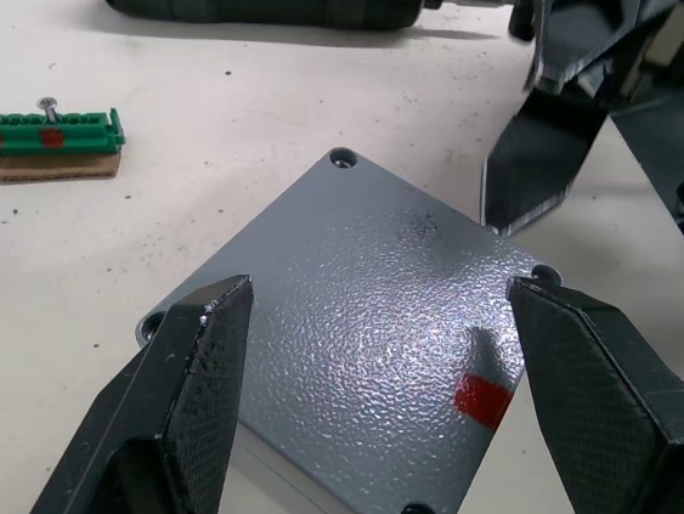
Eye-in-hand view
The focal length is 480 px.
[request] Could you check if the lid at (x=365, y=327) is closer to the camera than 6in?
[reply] Yes.
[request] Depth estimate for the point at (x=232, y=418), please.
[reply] 8.2cm.
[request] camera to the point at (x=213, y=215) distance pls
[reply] 18.4cm.
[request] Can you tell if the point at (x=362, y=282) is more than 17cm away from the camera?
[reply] No.
